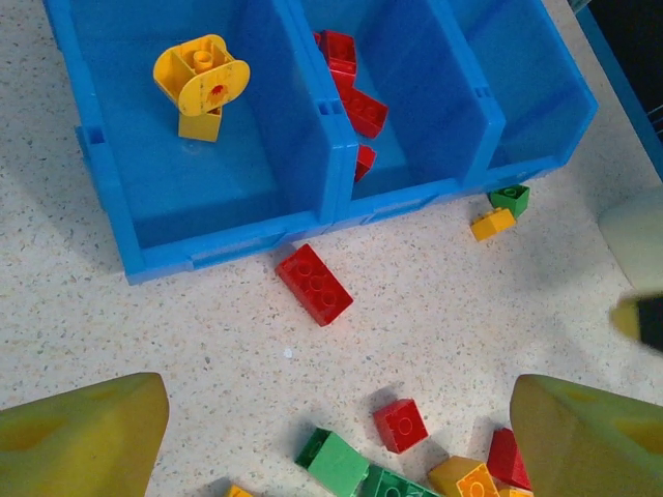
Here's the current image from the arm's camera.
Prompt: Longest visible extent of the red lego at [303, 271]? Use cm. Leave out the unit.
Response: 6.3

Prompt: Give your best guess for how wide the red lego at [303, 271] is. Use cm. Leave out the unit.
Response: 3.5

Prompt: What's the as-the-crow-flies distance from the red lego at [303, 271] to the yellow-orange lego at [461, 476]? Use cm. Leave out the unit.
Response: 20.3

